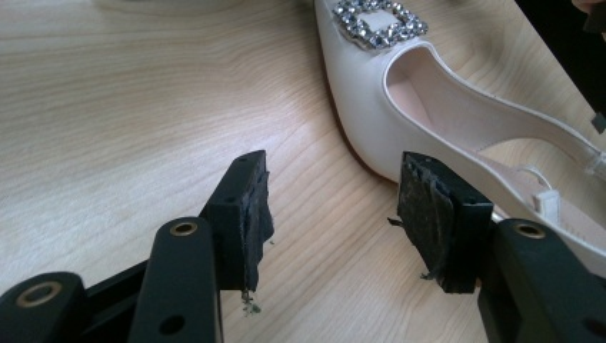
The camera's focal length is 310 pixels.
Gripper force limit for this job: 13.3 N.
Q: Is the shoe @ (443, 122) out past 0.12 m from the camera?
A: Yes
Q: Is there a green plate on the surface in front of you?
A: No, there isn't.
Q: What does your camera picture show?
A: It shows a light-coloured shoe with a jewelled decoration on a wood-grain surface, seen past the two black fingers of my gripper.
Q: In this picture, how far from the camera is the surface at (63, 232)? I need it in m. Reply in plain English.
A: Estimated at 0.110 m.
Q: Give me the range from the camera to the surface at (493, 86). I need it in m. Reply in plain English.
A: 0.311 m.
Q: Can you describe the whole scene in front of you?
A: A pale, off-white shoe with a sparkling square buckle on its toe rests on a light wood-grain surface. My two black gripper fingers, with worn, ragged pads, reach in from the bottom of the view. A dark area shows in the upper right corner.
Q: the surface at (15, 245) or the surface at (239, 286) nearer to camera
Reply in plain English.
A: The closer one is the surface at (239, 286).
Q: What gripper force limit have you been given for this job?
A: My gripper force limit for this job is 13.3 N.
